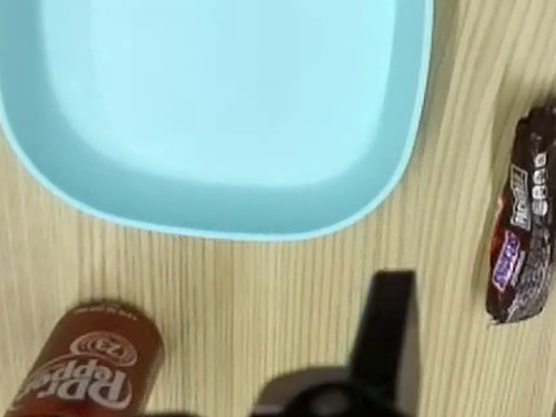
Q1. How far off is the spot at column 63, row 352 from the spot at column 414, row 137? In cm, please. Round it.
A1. approximately 20 cm

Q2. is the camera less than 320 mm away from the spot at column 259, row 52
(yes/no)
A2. no

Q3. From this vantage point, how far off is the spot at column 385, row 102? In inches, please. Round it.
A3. approximately 18 in

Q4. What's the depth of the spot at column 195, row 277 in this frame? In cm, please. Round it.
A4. approximately 52 cm

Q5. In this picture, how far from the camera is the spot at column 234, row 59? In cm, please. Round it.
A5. approximately 46 cm

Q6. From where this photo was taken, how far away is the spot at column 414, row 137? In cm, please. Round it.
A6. approximately 44 cm

